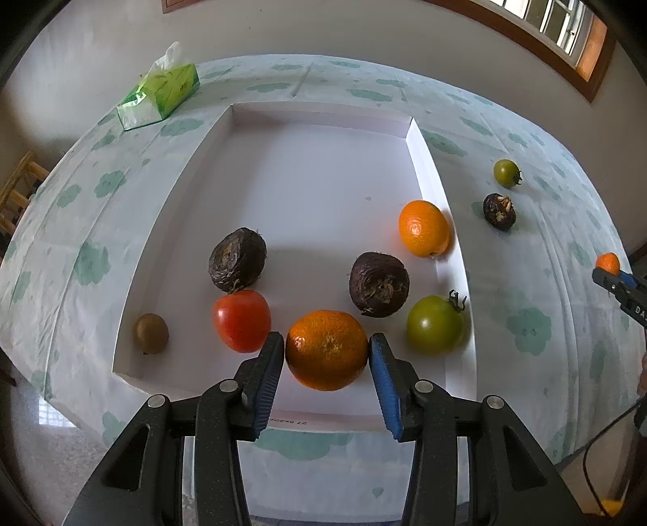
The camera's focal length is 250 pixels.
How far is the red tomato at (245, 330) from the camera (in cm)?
12.9
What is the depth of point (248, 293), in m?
0.127
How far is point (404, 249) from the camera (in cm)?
17.9
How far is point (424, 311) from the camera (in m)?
0.127
